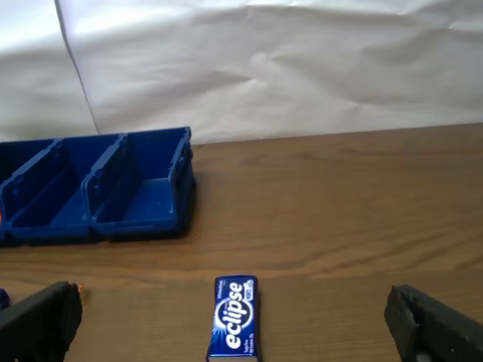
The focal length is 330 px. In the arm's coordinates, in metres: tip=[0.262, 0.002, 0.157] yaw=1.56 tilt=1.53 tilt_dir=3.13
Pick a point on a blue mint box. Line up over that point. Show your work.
Blue mint box: at (234, 327)
Going straight down, the gripper lands: below the picture
Error right in the picture ≈ -0.018 m
Error up in the picture ≈ 0.093 m
Picture right, in the arm's axes = (cos(yaw), sin(yaw)) = (cos(1.56), sin(1.56)) = (0.011, 1.000)
Picture up, in the arm's axes = (-sin(yaw), cos(yaw)) = (-1.000, 0.011)
Move = error right * picture right + error up * picture up = -0.018 * (0.011, 1.000) + 0.093 * (-1.000, 0.011) = (-0.093, -0.017) m
Goal = tip + move = (0.262, 0.002) + (-0.093, -0.017) = (0.169, -0.015) m
Distance to move = sqrt((-0.093)^2 + (-0.017)^2) = 0.095 m
Lined up already (within 0.02 m)? 0.095 >= 0.02, so no
